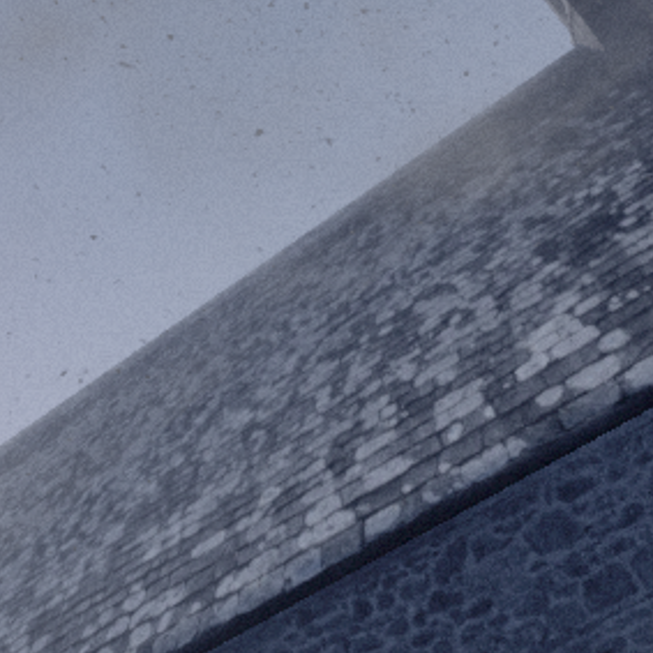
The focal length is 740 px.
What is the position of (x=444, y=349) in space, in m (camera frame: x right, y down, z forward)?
(1.49, 0.24, 9.45)

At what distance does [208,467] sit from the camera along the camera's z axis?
36.3 feet

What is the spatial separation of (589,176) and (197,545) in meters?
7.25

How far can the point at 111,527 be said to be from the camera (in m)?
11.6

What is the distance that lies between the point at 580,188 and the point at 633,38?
444 cm

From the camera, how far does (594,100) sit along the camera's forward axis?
1181 cm

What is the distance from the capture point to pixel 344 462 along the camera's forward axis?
9.07m

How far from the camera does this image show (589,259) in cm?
888

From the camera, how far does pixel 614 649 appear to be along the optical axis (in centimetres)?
704

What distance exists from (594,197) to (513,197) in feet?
5.21

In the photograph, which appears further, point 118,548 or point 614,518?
point 118,548

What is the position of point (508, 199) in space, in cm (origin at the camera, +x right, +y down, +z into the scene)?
(280, -200, 1121)

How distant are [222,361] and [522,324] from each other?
6.54m

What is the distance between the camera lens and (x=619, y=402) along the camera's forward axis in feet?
23.0

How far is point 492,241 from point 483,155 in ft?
9.89

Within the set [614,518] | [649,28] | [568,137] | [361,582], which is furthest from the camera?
[649,28]

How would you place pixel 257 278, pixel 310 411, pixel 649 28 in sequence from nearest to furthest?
pixel 310 411 → pixel 649 28 → pixel 257 278

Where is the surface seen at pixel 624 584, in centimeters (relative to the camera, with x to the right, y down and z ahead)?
(271, 230, 706)

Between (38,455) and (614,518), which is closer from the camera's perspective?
(614,518)

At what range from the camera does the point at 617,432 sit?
7214 mm

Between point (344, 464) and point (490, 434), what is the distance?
1.98 meters

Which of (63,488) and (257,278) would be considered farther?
(257,278)

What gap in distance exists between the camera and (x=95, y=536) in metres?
11.7
